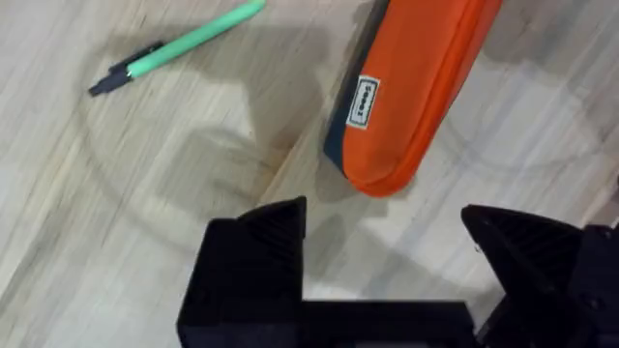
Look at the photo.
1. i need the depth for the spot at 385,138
0.237m
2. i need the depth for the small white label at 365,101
0.256m
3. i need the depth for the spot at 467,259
0.365m
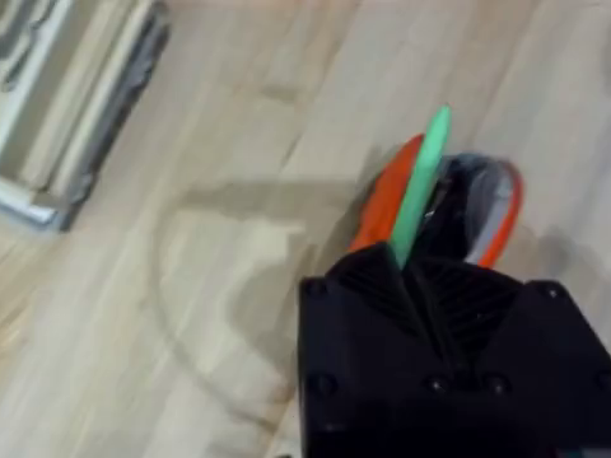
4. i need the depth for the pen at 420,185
0.208m
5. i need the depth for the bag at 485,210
0.321m
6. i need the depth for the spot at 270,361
0.380m
